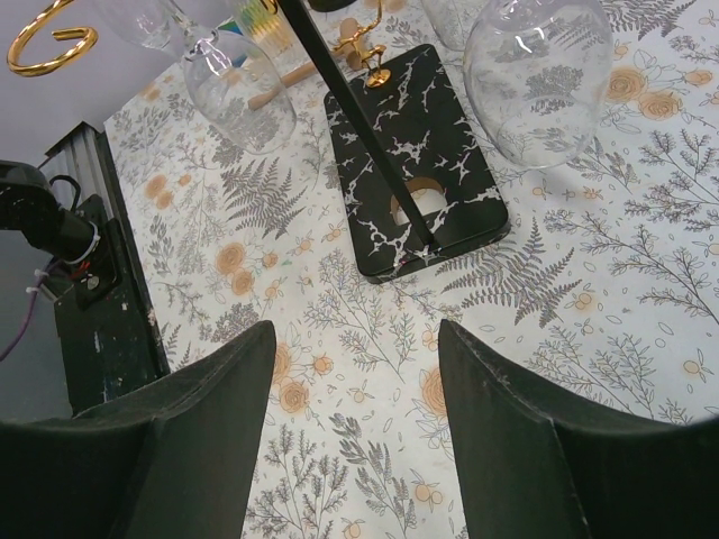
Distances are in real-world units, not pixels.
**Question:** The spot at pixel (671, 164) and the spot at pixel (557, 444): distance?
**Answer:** 38.1 cm

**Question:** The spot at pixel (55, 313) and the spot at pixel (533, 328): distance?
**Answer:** 60.6 cm

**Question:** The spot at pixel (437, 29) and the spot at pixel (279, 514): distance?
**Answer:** 51.6 cm

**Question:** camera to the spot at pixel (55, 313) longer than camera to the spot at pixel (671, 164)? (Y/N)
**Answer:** Y

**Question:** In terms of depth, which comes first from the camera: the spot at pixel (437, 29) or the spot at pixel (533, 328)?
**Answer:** the spot at pixel (533, 328)

